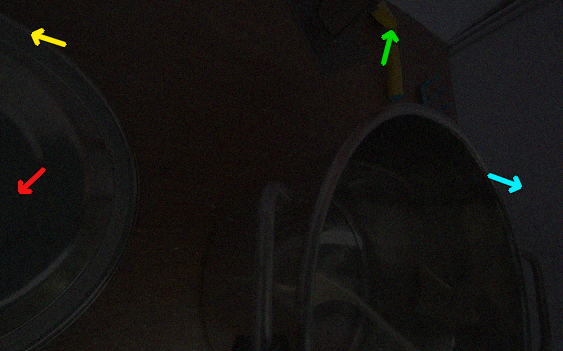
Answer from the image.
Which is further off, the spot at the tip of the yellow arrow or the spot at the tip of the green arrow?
spot at the tip of the green arrow
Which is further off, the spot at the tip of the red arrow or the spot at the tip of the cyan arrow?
spot at the tip of the cyan arrow
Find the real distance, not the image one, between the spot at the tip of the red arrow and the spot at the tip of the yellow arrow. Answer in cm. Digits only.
12.6
